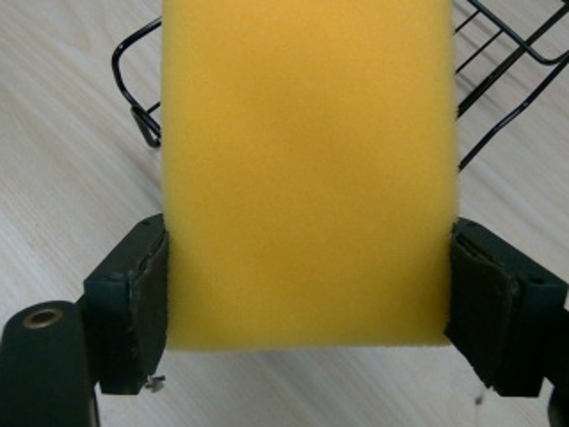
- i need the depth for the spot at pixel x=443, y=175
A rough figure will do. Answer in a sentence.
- By my estimate, the spot at pixel x=443, y=175 is 0.09 meters from the camera.
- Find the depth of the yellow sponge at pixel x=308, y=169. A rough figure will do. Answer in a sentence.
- From the viewpoint of this photo, the yellow sponge at pixel x=308, y=169 is 0.09 meters away.
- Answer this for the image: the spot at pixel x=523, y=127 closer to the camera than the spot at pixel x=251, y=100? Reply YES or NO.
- NO
